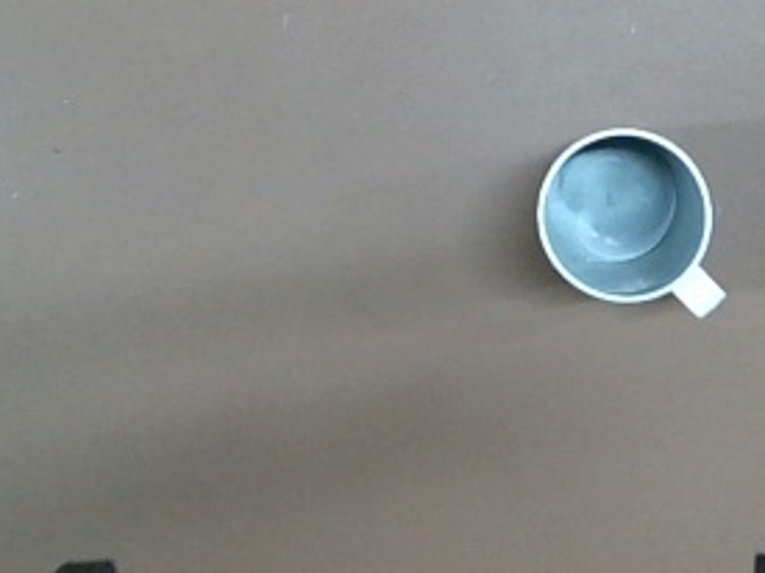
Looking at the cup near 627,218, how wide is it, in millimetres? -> 91 mm
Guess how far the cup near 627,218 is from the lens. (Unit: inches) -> 23.4 in
